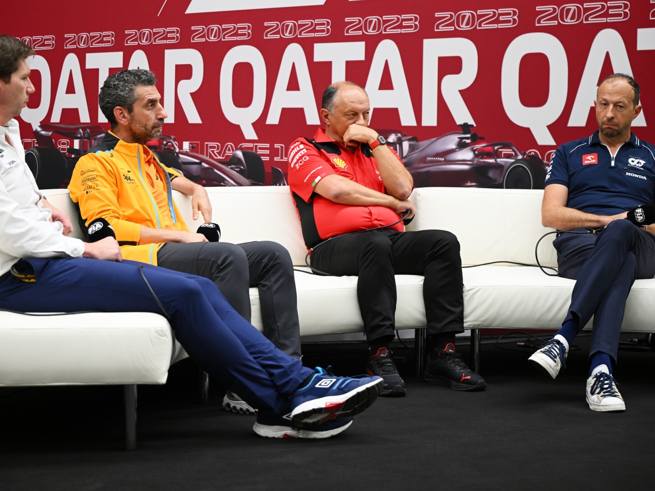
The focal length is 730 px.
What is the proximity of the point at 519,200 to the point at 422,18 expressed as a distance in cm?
118

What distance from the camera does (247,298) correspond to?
239cm

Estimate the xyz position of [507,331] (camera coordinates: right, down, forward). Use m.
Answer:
(0.98, 0.47, 4.03)

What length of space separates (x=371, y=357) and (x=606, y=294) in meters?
0.87

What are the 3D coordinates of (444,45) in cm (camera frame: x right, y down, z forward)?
(61, -105, 386)

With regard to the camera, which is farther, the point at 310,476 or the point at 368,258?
the point at 368,258

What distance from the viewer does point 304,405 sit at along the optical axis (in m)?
2.01

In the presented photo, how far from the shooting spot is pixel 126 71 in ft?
8.87

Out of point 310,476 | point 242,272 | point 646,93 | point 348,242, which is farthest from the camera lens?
point 646,93

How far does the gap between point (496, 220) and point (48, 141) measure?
2.69 metres

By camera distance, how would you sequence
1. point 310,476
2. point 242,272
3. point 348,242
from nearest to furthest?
point 310,476 < point 242,272 < point 348,242

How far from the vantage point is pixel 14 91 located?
2.06 meters

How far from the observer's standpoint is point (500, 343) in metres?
3.82

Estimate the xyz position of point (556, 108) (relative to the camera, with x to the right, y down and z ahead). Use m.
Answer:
(1.17, -0.70, 3.80)

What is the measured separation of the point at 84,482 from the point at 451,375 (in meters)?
1.47

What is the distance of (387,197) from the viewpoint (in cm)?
313

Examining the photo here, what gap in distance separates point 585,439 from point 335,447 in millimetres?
733

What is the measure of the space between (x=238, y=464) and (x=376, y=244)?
1.14 metres

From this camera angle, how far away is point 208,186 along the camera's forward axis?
413 centimetres

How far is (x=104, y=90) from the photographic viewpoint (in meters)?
2.67

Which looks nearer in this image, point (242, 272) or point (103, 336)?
point (103, 336)

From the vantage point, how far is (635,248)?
2.78 meters

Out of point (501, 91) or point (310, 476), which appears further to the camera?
point (501, 91)
